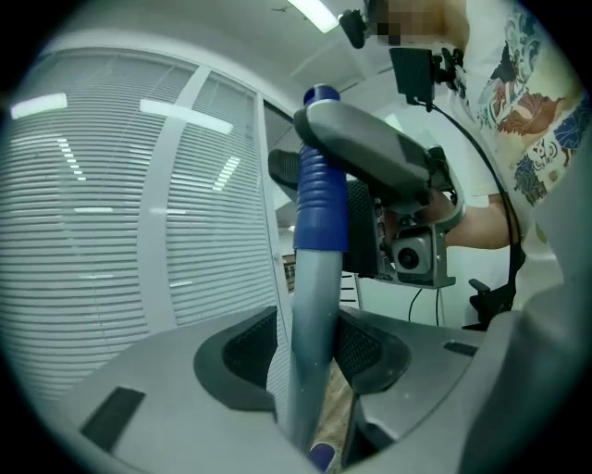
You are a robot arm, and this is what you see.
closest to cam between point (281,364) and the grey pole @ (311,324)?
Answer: the grey pole @ (311,324)
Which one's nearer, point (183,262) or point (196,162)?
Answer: point (183,262)
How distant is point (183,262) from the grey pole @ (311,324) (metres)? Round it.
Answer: 0.50 metres
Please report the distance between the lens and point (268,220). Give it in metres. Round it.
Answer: 0.68 metres
